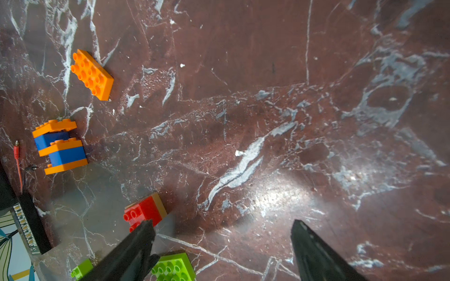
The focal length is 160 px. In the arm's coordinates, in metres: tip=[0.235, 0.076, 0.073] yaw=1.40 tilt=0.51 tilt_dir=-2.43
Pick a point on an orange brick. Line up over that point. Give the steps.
Orange brick: at (97, 80)
Spot straight below the gripper: (249, 184)
Offset right in the picture ≈ -0.190 m
Offset up in the picture ≈ 0.100 m
Picture right, in the arm's axes = (cos(yaw), sin(yaw)) = (cos(1.40), sin(1.40)) = (0.170, 0.985)
Picture up, in the arm's axes = (-sin(yaw), cos(yaw)) = (-0.985, 0.170)
Move = offset right · picture right + offset up · picture up = -0.190 · (0.170, 0.985) + 0.100 · (-0.985, 0.170) = (-0.131, -0.170) m
Target = tip + move = (0.235, 0.076) + (-0.131, -0.170) = (0.104, -0.094) m
Length of the move = √((-0.131)² + (-0.170)²) = 0.215 m
Lined up to begin with (within 0.02 m)? 0.215 ≥ 0.02, so no
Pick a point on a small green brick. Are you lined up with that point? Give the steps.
Small green brick: at (172, 268)
Spot straight below the gripper: (249, 184)
Offset right in the picture ≈ -0.094 m
Offset up in the picture ≈ -0.123 m
Picture right, in the arm's axes = (cos(yaw), sin(yaw)) = (cos(1.40), sin(1.40)) = (0.170, 0.985)
Picture up, in the arm's axes = (-sin(yaw), cos(yaw)) = (-0.985, 0.170)
Move = offset right · picture right + offset up · picture up = -0.094 · (0.170, 0.985) + (-0.123) · (-0.985, 0.170) = (0.105, -0.114) m
Target = tip + move = (0.235, 0.076) + (0.105, -0.114) = (0.340, -0.038) m
Length of the move = √(0.105² + (-0.114)²) = 0.155 m
Lined up (within 0.02 m)? 0.155 ≥ 0.02, so no
